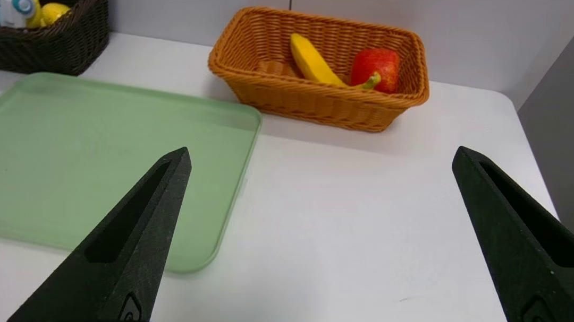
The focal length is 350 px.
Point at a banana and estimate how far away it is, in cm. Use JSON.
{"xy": [315, 69], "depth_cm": 52.1}
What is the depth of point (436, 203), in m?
0.43
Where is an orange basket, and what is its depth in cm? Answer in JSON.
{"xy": [251, 61], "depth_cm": 56.9}
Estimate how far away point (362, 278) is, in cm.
36.1
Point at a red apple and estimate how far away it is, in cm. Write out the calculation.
Pixel: (374, 60)
Endpoints: (352, 66), (398, 72)
Apparent size = √((398 - 352)² + (72 - 66)²) = 46 px
Physical size ≈ 6.2 cm
Depth = focal length · physical size / apparent size = 350 · 6.2 / 46 = 47.2 cm
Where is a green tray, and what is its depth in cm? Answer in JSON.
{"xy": [62, 143], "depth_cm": 45.4}
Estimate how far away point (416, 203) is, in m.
0.43
